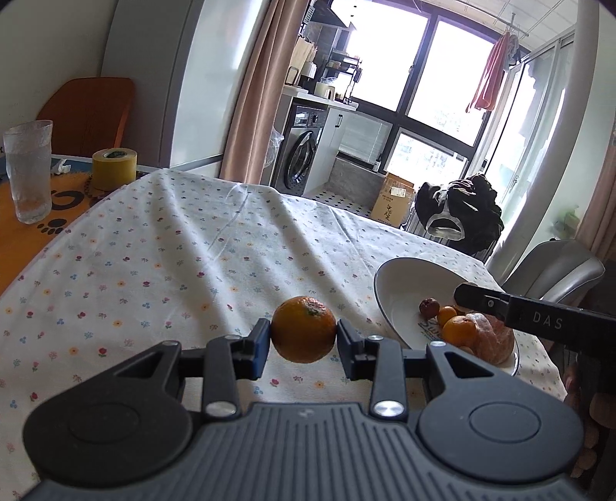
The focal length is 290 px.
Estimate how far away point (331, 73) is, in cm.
240.8
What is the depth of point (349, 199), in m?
2.851
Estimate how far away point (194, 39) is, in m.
0.644
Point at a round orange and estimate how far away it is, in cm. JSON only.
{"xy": [303, 330], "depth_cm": 13.4}
